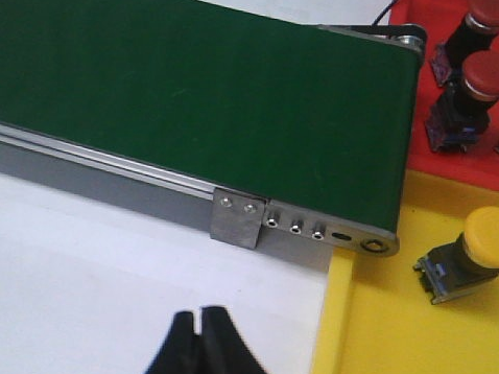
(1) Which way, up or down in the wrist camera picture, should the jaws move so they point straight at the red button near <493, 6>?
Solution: up
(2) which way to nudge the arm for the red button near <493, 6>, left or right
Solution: right
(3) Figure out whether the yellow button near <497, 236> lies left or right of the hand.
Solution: right
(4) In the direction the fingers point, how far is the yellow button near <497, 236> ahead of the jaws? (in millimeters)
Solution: about 172 mm
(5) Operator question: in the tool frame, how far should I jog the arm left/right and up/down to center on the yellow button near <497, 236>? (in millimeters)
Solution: 166 mm to the right / 46 mm down
